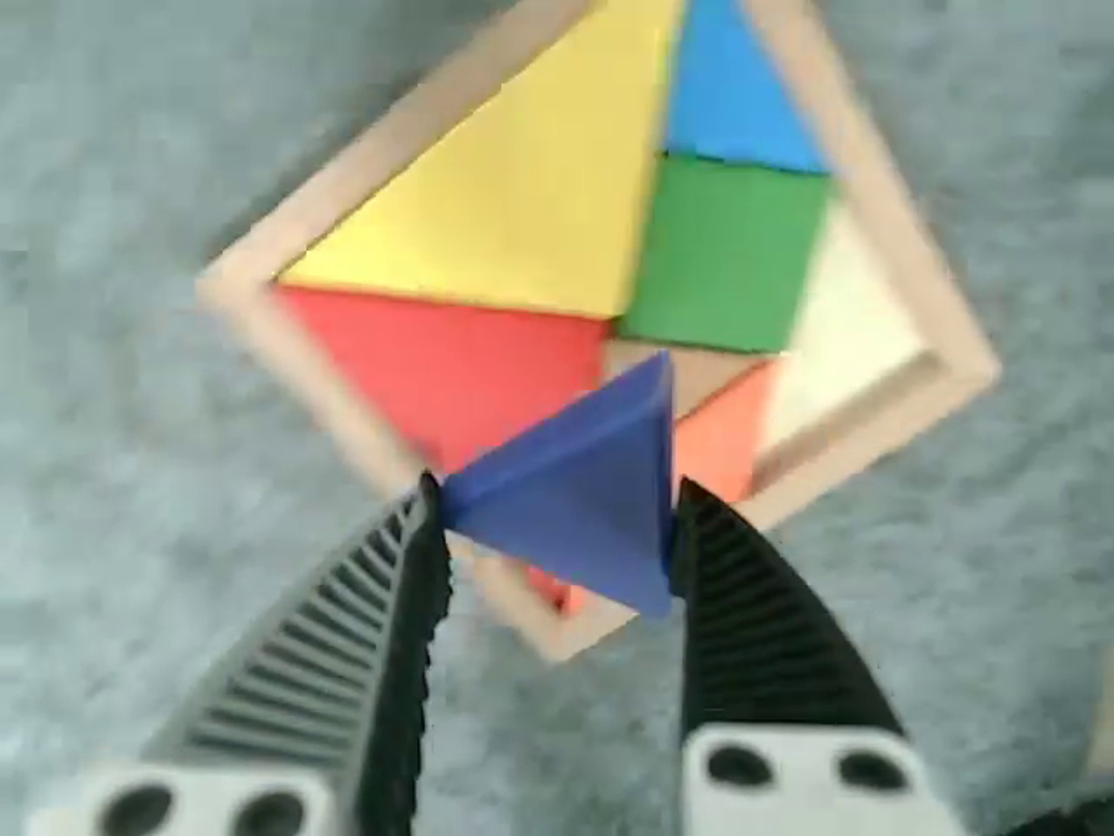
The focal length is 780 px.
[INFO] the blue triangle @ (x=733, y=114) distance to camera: 16 centimetres
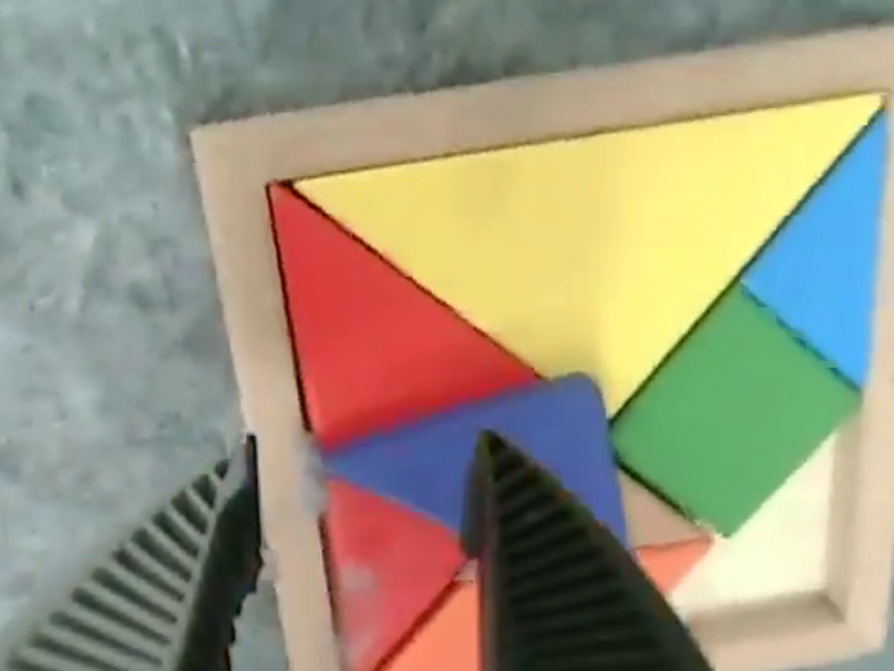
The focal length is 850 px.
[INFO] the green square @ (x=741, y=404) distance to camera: 16 centimetres
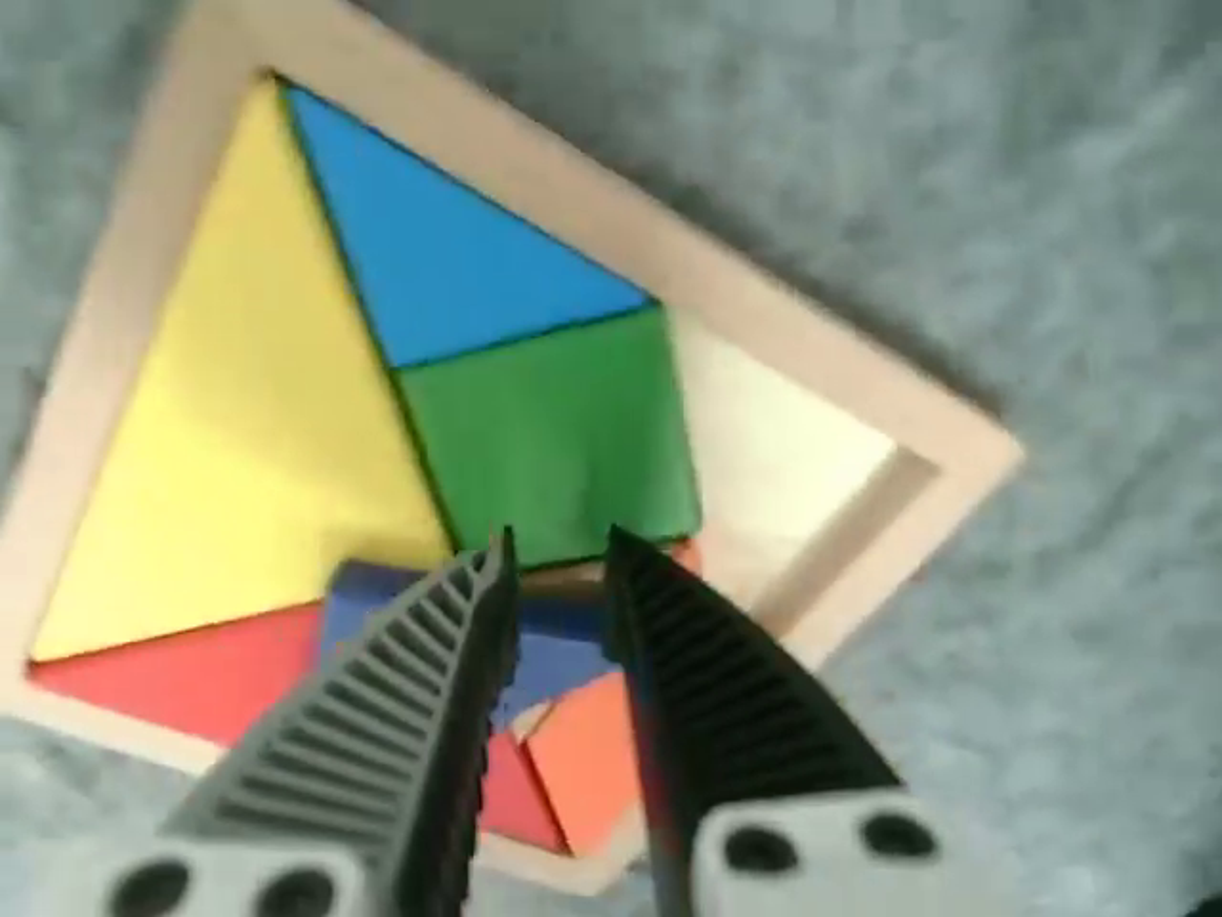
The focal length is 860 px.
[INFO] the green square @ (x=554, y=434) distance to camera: 13 centimetres
